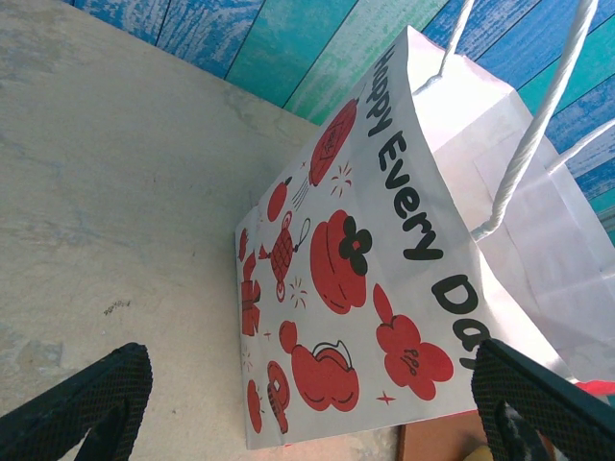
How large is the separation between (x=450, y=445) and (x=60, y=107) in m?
0.545

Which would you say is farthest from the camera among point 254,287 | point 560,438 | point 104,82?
point 104,82

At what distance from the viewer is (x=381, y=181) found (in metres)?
0.179

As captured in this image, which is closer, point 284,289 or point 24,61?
point 284,289

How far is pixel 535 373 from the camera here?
0.237 ft

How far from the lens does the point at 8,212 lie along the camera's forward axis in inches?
11.51

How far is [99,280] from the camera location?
30.6 cm

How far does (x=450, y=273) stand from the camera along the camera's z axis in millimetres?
148

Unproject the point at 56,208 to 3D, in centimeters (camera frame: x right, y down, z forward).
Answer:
(-21.3, -1.9, 31.3)

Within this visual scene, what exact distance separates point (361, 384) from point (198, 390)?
0.557 feet

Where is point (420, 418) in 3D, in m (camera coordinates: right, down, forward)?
(0.051, 0.087, 0.172)

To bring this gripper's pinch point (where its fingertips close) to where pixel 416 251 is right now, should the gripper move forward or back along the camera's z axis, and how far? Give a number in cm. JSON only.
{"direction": "forward", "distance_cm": 6.5}

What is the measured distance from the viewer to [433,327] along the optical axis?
159 mm

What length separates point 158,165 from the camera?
1.275 ft

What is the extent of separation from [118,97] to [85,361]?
27.3 cm

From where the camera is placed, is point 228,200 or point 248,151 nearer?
point 228,200

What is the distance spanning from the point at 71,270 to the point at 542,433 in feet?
1.077

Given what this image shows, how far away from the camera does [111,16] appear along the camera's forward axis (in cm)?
45.1

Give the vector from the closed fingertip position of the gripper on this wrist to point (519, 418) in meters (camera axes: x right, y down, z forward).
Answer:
(0.046, 0.008, -0.014)

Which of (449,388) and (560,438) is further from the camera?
(449,388)

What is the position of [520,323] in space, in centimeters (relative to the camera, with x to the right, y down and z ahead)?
(7.8, 3.4, 13.7)

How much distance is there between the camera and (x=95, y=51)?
1.349 feet

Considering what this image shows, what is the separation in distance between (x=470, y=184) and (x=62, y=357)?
0.330m

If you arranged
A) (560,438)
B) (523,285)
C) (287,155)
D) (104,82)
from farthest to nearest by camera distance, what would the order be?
(287,155) → (104,82) → (523,285) → (560,438)

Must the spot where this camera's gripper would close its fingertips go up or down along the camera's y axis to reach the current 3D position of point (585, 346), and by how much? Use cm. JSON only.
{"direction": "down", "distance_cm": 3.6}

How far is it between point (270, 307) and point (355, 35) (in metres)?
0.384

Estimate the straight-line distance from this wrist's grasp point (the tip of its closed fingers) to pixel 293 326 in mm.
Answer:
158
